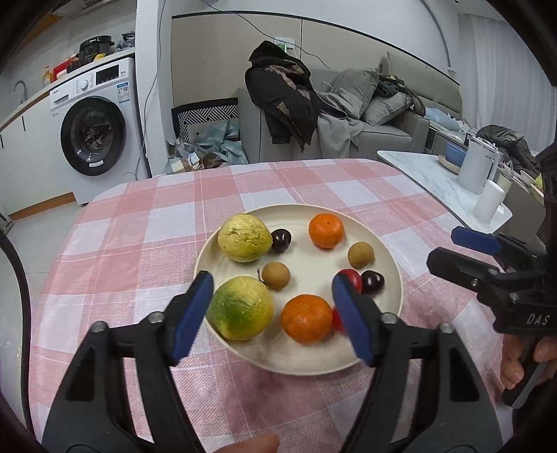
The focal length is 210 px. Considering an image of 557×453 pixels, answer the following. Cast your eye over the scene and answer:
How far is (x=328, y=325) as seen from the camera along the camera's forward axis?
140 mm

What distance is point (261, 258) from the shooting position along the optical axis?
0.735 feet

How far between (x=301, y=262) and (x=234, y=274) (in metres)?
0.071

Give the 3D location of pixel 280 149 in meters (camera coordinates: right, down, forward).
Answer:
(0.039, -0.337, 1.016)

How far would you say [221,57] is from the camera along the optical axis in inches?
49.21

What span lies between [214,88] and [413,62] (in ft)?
6.905

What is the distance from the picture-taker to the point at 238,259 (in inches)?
7.90

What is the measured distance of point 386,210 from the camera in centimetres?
30.9

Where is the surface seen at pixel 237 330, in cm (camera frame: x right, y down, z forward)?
(-2.3, 7.6, 13.0)

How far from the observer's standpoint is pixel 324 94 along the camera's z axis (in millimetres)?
1144

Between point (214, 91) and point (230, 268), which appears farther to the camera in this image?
point (214, 91)

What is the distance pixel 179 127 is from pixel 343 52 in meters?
1.546

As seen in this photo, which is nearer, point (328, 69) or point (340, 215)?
point (340, 215)

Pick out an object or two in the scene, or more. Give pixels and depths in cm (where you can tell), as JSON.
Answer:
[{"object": "pink-and-white checked tablecloth", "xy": [139, 244], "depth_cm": 23.5}, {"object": "red tomato", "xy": [353, 279]}, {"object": "orange mandarin", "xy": [306, 323], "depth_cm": 13.6}, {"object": "dark cherry", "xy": [280, 239], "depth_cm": 22.4}, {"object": "green-yellow guava", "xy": [241, 307], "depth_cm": 13.2}, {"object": "cream plate", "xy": [390, 307], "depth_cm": 16.0}]

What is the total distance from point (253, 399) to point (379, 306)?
137 mm

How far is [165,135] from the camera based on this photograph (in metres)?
1.087

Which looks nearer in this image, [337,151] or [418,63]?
[337,151]

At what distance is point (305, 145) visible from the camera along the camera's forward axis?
3.409 ft
